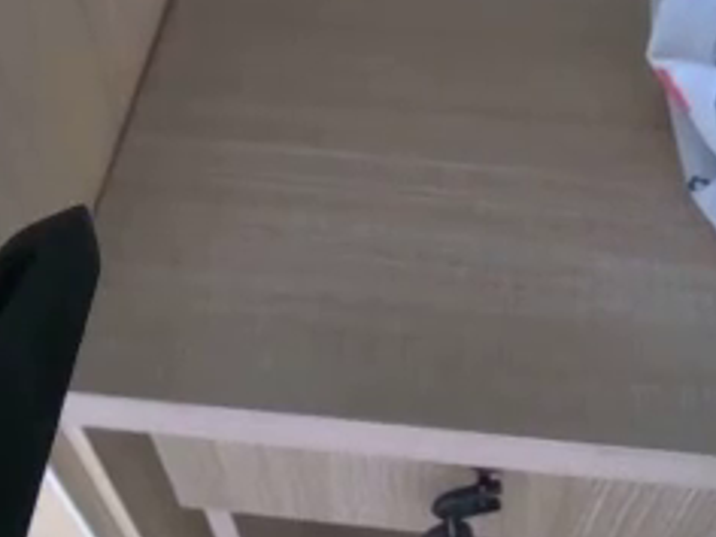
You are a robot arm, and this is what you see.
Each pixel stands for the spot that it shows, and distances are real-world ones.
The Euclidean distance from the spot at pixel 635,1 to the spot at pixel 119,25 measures 10 inches.
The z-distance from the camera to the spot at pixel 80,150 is 17 inches.
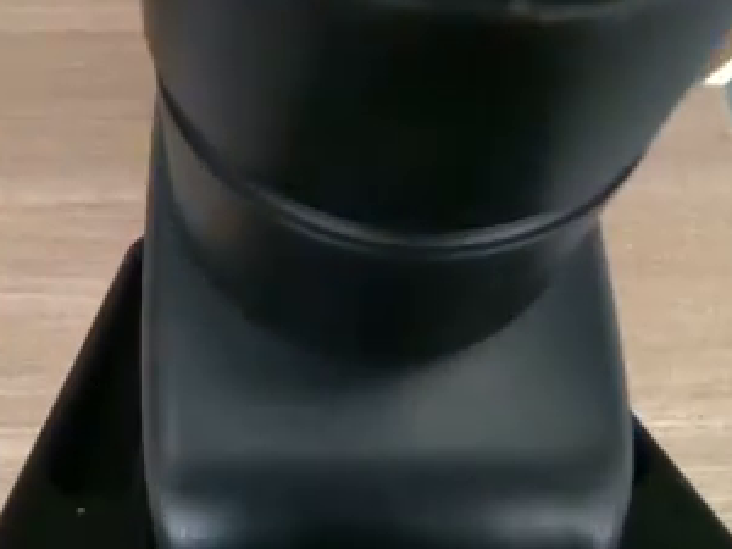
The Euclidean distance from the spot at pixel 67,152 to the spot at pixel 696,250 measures 15 inches.
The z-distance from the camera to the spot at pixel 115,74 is 17 inches.
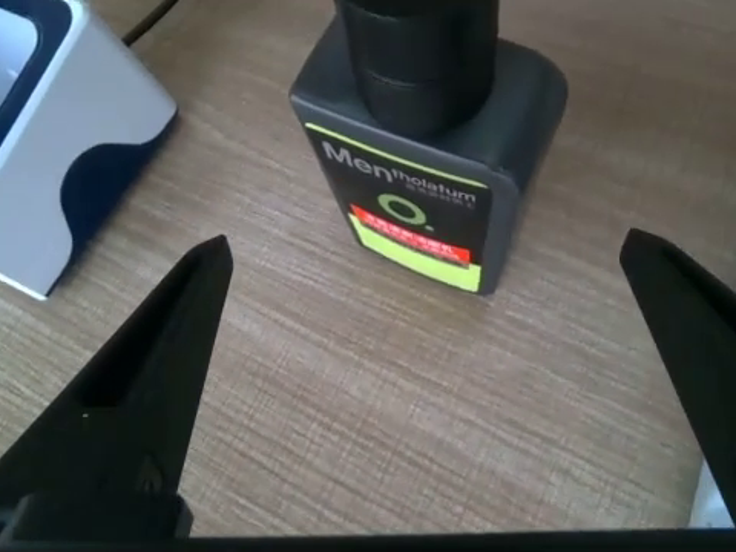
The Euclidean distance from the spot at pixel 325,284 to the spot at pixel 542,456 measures 4 inches.
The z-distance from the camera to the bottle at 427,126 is 4 inches.
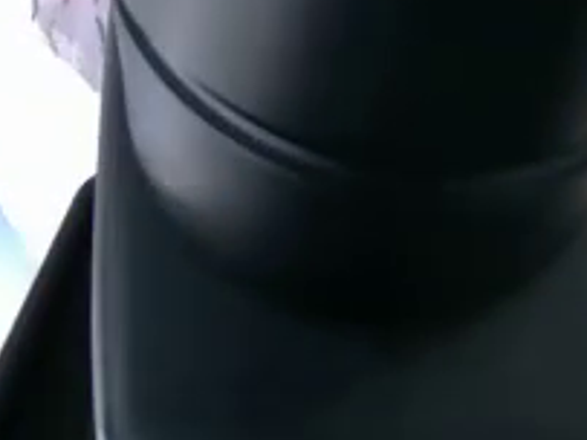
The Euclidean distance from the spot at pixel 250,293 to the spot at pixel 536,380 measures 1 inch.
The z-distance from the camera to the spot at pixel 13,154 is 12 inches.
